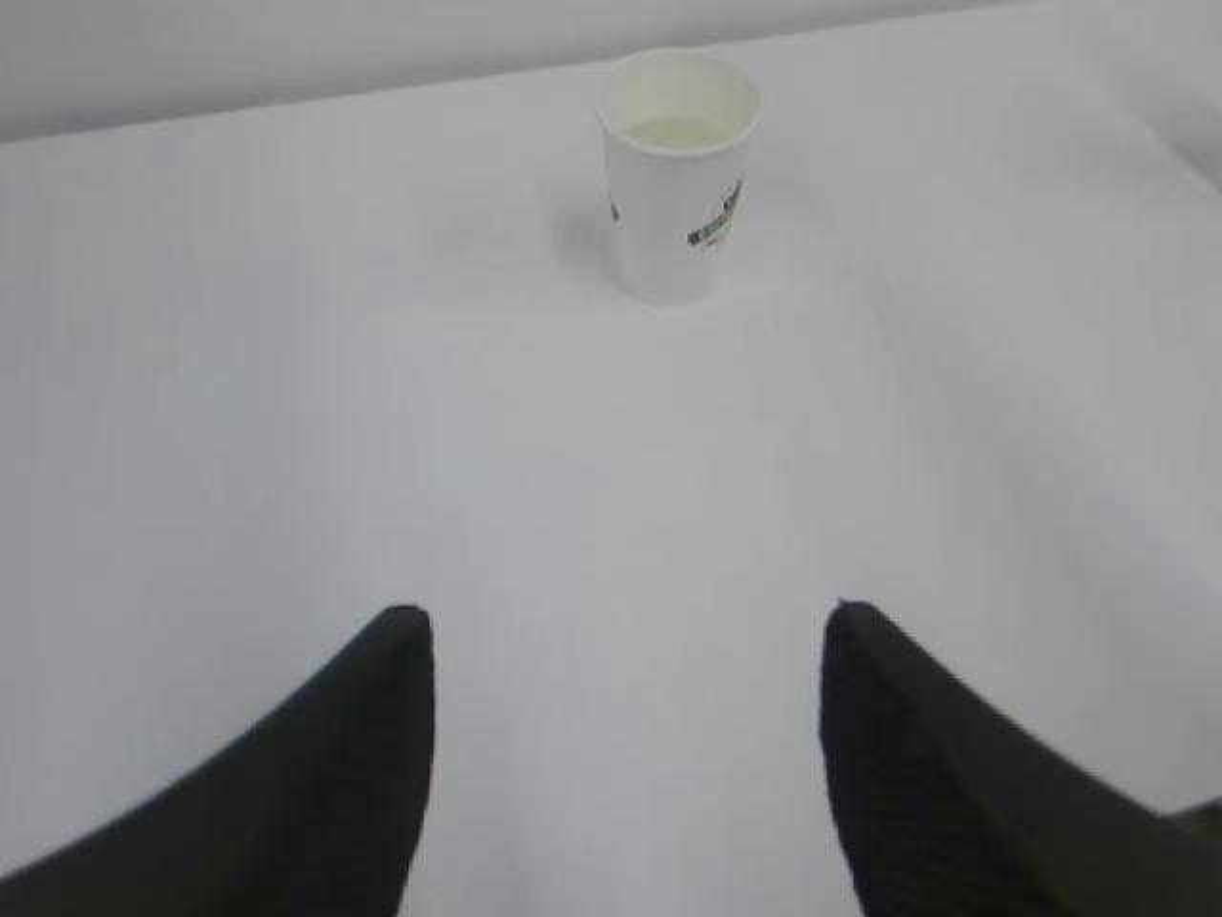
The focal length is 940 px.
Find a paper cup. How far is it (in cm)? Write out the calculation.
Position in the image: (676, 109)
Endpoints: (633, 294), (691, 50)
Apparent size = √((691 − 633)² + (294 − 50)²) = 251 px
Actual size ≈ 12.9 cm
Distance from the camera = focal length × actual size / apparent size = 940 × 12.9 / 251 = 48.3 cm
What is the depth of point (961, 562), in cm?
42.5
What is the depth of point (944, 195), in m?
0.586
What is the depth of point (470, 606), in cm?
41.5
